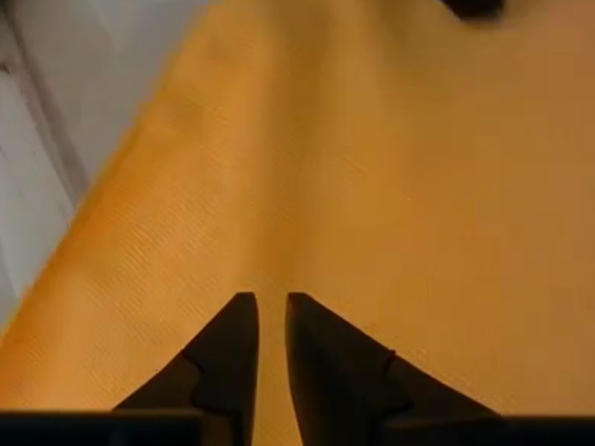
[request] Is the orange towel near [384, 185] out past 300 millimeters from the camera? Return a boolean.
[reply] False
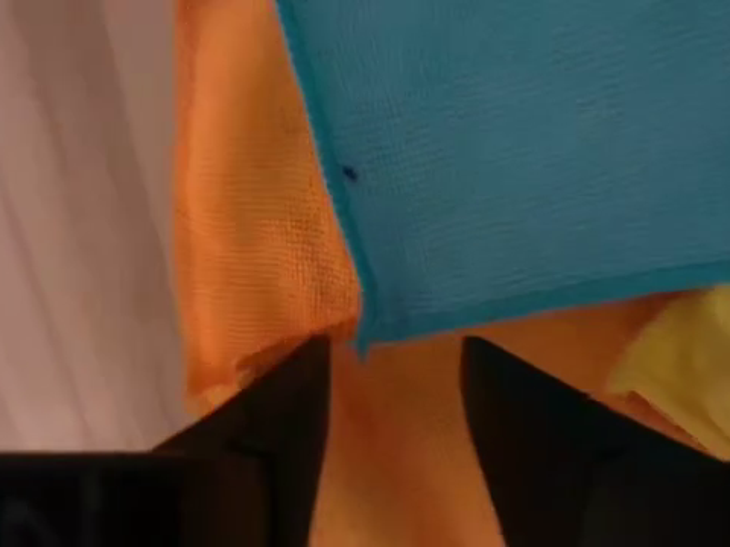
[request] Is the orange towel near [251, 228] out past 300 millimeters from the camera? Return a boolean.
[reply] False
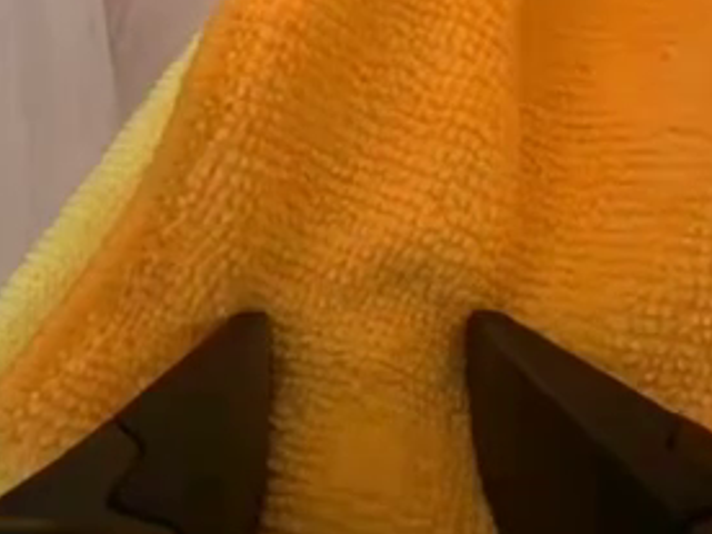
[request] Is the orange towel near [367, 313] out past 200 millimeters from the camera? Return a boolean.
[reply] False
